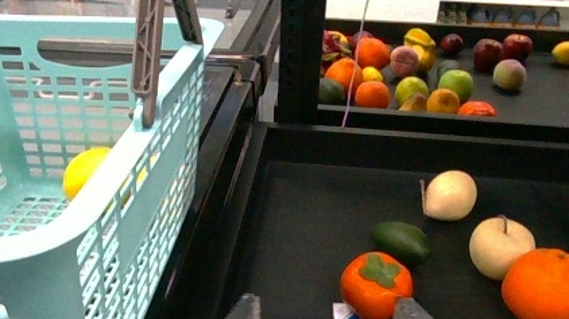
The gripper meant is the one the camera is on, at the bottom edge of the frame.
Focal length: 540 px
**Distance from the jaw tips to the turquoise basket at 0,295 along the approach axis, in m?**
0.105m from the fingertips.

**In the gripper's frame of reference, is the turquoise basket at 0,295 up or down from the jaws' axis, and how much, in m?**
Shift 0.084m down.

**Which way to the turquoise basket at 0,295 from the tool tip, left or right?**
Left, that's it.

